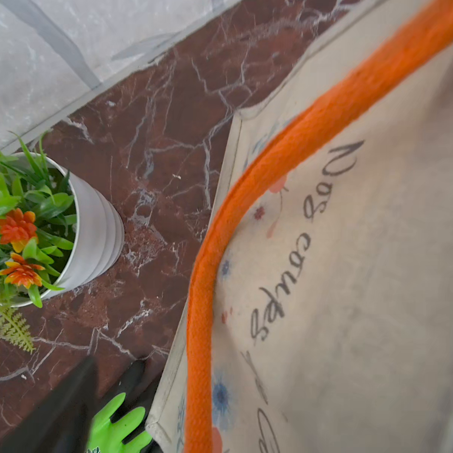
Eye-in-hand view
**Horizontal alignment with the canvas bag @ 335,392 requires moving which way, left or right? Reply in plain English.**
Right, no doubt.

